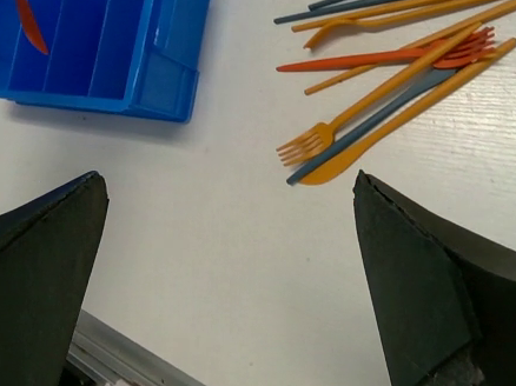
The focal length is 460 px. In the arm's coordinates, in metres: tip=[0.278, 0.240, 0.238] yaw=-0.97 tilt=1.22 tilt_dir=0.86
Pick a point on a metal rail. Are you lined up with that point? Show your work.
Metal rail: pixel (119, 361)
Spot straight below the gripper: (419, 220)
Gap right in the image: about -0.309 m
Gap up in the image: about -0.135 m
Image right, in the arm's axes = (cos(yaw), sin(yaw)) = (cos(-0.97), sin(-0.97)) = (0.565, -0.825)
Image up, in the arm's axes = (-sin(yaw), cos(yaw)) = (0.825, 0.565)
Move = gap right * image right + gap up * image up = -0.309 * (0.565, -0.825) + (-0.135) * (0.825, 0.565) = (-0.286, 0.179) m
Goal = tip + move = (0.278, 0.240) + (-0.286, 0.179) = (-0.008, 0.419) m
Distance to move = sqrt((-0.286)^2 + 0.179^2) = 0.337 m
Lined up (within 0.02 m)? 0.337 >= 0.02, so no
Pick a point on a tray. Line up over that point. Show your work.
Tray: pixel (166, 67)
Spot straight below the gripper: (419, 220)
Gap right in the image: about -0.203 m
Gap up in the image: about 0.141 m
Image right, in the arm's axes = (cos(yaw), sin(yaw)) = (cos(-0.97), sin(-0.97)) = (0.565, -0.825)
Image up, in the arm's axes = (-sin(yaw), cos(yaw)) = (0.825, 0.565)
Move = gap right * image right + gap up * image up = -0.203 * (0.565, -0.825) + 0.141 * (0.825, 0.565) = (0.002, 0.247) m
Goal = tip + move = (0.278, 0.240) + (0.002, 0.247) = (0.280, 0.487) m
Distance to move = sqrt(0.002^2 + 0.247^2) = 0.247 m
Lined up to begin with (within 0.02 m)? 0.247 >= 0.02, so no
